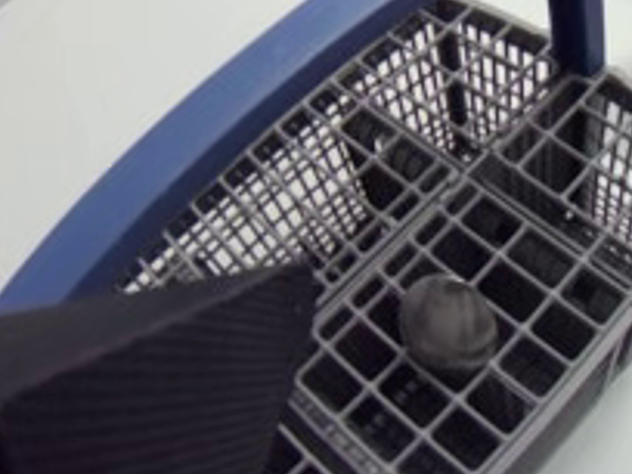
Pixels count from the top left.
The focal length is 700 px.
Q: I want the one farther from the camera, point (x=274, y=41) or point (x=481, y=376).
A: Point (x=481, y=376).
Q: Would you say point (x=48, y=243) is behind point (x=553, y=295), depth-wise, from the camera's view? Yes or no?
A: No.
Q: Estimate, in the real 3D scene, the distance from point (x=274, y=41) to point (x=531, y=72).
A: 14.1cm.
Q: What's the depth of point (x=57, y=289) in this frame?
A: 13.6cm.
Q: Out of point (x=478, y=367) and point (x=531, y=72), which is closer in?
A: Point (x=478, y=367).
Q: Measure point (x=48, y=243) to point (x=481, y=376), straight line.
A: 12.4cm.
